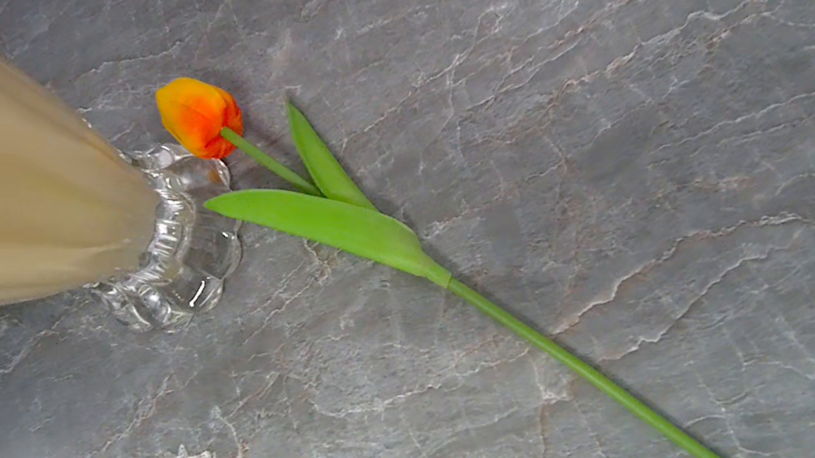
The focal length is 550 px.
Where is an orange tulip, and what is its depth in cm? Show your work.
Pixel: (200, 110)
Endpoints: (176, 139), (224, 90)
Apparent span = √((224 − 176)² + (139 − 90)²) = 69 px
Actual span ≈ 3.1 cm
Depth = focal length × actual span / apparent span = 550 × 3.1 / 69 = 24.7 cm
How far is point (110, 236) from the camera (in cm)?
21.4
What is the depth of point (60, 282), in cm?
19.8
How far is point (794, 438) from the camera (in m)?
0.197
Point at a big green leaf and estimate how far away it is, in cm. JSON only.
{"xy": [340, 225], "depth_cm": 23.6}
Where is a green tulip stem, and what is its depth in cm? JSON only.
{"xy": [460, 289], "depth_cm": 23.2}
